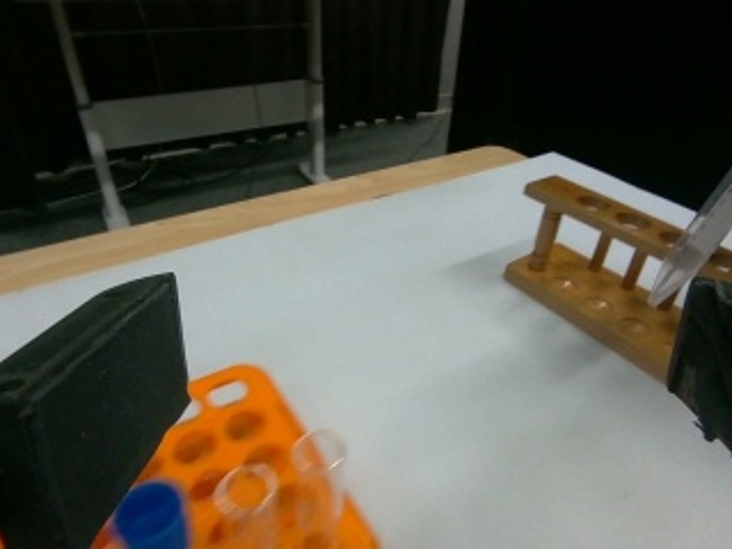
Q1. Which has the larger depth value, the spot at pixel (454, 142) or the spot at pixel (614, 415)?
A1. spot at pixel (454, 142)

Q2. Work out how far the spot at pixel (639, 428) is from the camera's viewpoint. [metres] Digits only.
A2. 0.285

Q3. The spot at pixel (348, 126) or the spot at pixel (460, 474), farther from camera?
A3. spot at pixel (348, 126)

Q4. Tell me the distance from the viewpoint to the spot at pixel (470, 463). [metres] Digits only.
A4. 0.264

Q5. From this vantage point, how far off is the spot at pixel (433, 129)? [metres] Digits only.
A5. 2.584

